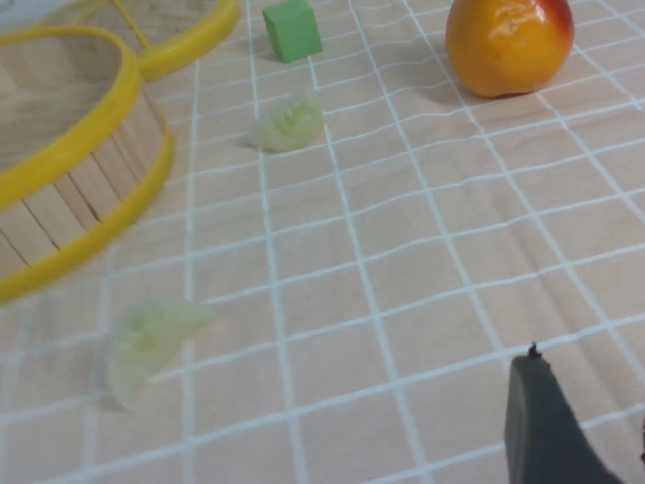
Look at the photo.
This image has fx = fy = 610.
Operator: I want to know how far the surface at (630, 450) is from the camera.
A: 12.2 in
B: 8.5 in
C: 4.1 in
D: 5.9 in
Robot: B
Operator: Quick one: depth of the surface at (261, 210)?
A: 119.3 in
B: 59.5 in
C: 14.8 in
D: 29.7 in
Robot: C
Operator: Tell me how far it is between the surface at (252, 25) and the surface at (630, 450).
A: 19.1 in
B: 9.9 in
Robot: A
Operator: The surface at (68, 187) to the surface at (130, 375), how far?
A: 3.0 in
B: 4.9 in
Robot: B
